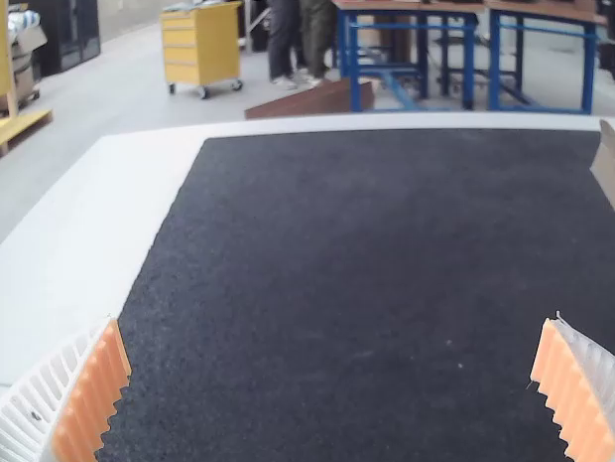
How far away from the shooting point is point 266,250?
1.908 feet

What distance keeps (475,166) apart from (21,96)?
19.346 ft

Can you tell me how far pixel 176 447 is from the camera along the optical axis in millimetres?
336

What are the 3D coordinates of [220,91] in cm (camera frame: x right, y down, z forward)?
(-84.1, -133.2, 505.1)

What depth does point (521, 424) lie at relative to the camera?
13.14 inches

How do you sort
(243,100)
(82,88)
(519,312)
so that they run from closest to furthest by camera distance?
(519,312)
(243,100)
(82,88)

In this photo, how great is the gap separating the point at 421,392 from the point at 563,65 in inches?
260.39

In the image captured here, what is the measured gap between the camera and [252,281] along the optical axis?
0.526m

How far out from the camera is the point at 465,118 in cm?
104.1

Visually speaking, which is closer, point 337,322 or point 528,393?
point 528,393

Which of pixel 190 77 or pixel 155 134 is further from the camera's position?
pixel 190 77

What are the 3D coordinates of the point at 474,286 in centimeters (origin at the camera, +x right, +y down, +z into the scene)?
(15.7, 5.2, 49.4)

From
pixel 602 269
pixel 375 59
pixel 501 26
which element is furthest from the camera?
pixel 375 59

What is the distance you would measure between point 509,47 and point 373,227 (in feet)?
19.798

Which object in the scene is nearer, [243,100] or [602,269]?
[602,269]

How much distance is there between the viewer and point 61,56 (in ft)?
21.728

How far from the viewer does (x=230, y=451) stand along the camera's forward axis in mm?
334

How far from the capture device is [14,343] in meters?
0.467

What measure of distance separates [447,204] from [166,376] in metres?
0.414

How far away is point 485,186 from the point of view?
714 mm

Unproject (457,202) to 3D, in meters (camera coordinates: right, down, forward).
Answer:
(0.189, -0.037, 0.671)

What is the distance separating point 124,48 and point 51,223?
8.980m

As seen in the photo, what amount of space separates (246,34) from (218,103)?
2466 millimetres
